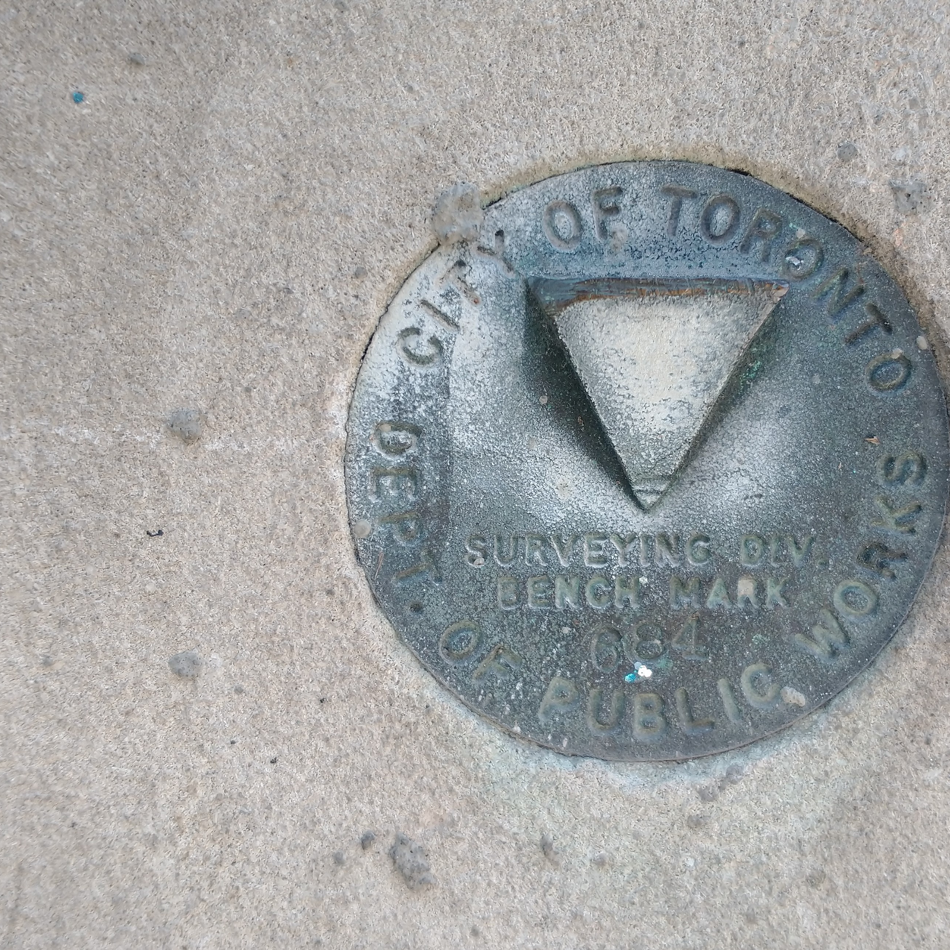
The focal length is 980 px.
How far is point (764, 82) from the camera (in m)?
0.15
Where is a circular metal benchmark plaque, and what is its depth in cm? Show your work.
Pixel: (650, 461)
Edge pixels: (386, 613), (908, 304)
Apparent size = sqrt((908 - 386)**2 + (613 - 304)**2) = 607 px
Actual size ~ 9.1 cm
Depth = focal length * actual size / apparent size = 980 * 9.1 / 607 = 14.7 cm
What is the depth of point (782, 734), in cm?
14.8
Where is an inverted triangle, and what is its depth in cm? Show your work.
Pixel: (655, 358)
Edge pixels: (635, 496), (672, 280)
Apparent size = sqrt((672 - 635)**2 + (496 - 280)**2) = 219 px
Actual size ~ 3.2 cm
Depth = focal length * actual size / apparent size = 980 * 3.2 / 219 = 14.3 cm
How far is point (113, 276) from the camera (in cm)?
14.6
